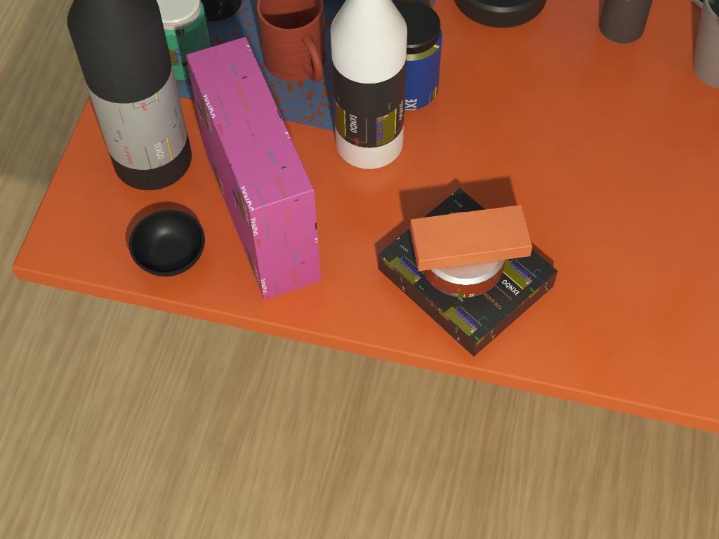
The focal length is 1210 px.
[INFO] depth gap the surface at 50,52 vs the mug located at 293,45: 90 cm.
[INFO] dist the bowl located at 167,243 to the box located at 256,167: 20 cm.
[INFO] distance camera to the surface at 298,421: 187 cm.
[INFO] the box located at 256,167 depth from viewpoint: 113 cm.
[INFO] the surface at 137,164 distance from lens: 128 cm.
